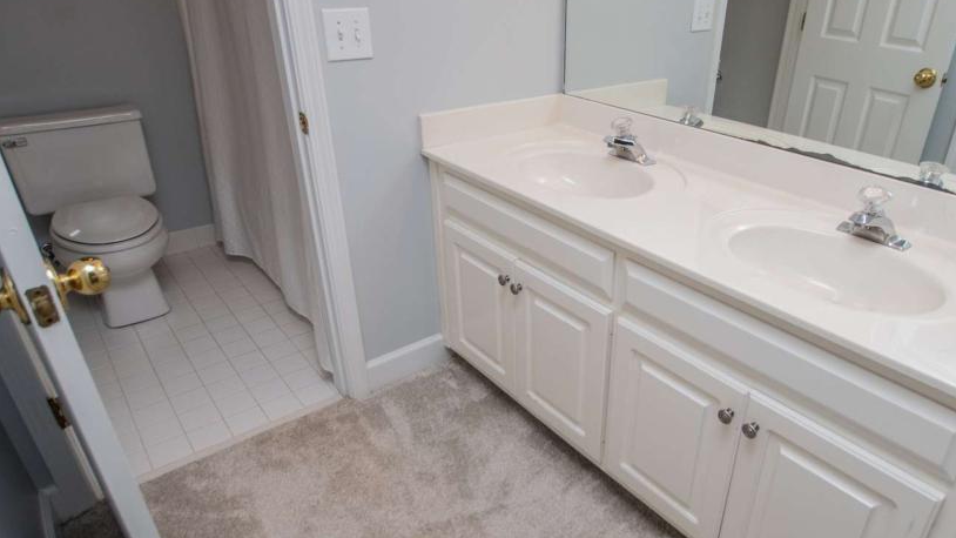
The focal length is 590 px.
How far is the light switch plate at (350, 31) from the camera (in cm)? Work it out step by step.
Edges: (347, 7), (347, 61)
True size ≈ 13.7 cm
Apparent size = 61 − 7 = 54 px
Distance = focal length × true size / apparent size = 590 × 13.7 / 54 = 149.7 cm
